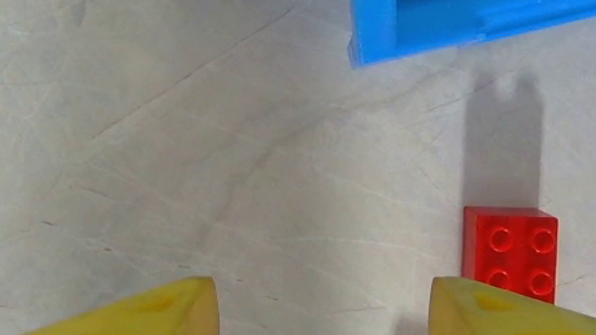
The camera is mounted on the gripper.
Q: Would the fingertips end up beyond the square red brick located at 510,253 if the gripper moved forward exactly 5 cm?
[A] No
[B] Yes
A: A
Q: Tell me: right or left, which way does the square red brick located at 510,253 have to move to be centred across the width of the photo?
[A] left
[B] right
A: A
